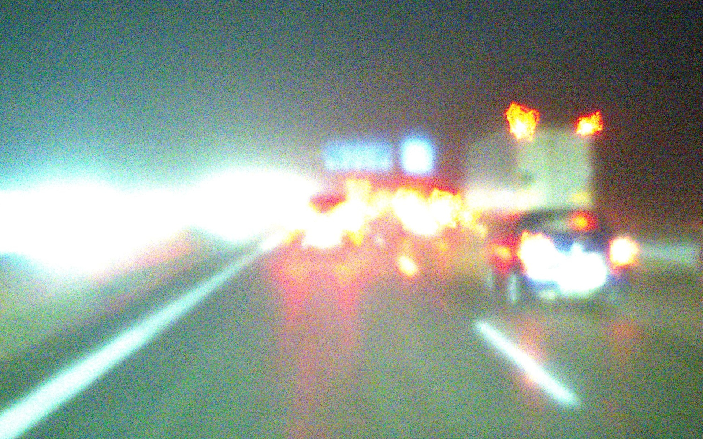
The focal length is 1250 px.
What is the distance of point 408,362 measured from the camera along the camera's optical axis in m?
11.8

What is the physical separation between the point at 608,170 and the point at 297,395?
3245 cm

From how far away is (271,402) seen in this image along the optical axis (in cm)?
962

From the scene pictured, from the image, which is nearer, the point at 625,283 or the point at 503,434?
the point at 503,434

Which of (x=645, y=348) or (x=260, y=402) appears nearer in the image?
(x=260, y=402)

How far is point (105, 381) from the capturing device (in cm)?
1079

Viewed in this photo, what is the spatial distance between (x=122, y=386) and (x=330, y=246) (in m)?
19.0

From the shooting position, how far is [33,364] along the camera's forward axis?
38.4 ft

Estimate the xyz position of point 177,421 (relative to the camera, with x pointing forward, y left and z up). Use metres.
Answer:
(8.68, 1.19, -1.42)

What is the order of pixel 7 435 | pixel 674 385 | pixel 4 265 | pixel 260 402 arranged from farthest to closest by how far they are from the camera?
1. pixel 4 265
2. pixel 674 385
3. pixel 260 402
4. pixel 7 435

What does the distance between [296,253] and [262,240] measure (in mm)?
843

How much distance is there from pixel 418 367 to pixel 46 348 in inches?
150

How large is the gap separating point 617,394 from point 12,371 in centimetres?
531

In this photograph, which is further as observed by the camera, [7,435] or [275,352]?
[275,352]

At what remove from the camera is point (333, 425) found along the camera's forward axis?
8.65 m

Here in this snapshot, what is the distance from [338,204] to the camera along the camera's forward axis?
2945 centimetres

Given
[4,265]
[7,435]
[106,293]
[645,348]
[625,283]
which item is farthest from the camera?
[106,293]

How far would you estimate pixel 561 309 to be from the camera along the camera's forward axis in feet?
51.8

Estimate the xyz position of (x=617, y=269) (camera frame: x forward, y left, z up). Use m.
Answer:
(15.74, -3.36, -0.68)

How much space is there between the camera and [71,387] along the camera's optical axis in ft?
33.9

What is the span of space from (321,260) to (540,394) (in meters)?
19.7

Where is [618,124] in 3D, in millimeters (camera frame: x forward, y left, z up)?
(40826, -8770, 2927)

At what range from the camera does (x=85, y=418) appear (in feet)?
29.2
